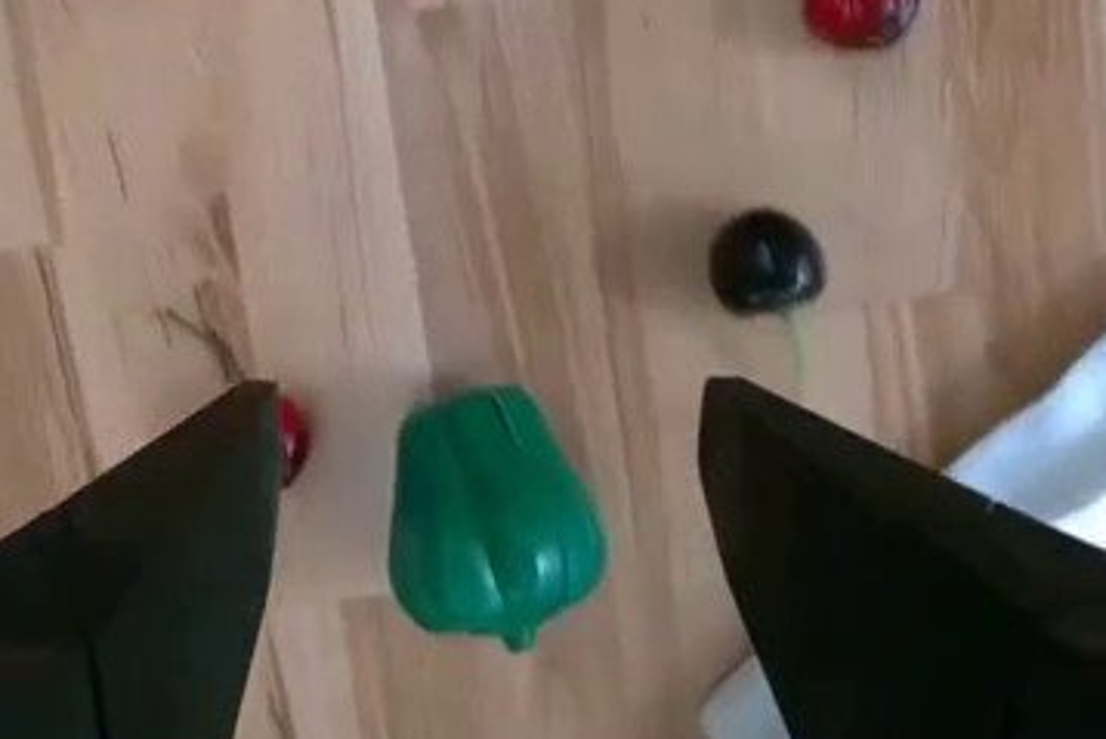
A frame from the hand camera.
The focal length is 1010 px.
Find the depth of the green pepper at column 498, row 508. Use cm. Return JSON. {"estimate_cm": 21.0}
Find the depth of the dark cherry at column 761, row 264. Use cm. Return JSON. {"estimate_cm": 22.4}
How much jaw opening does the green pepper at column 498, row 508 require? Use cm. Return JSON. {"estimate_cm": 4.6}
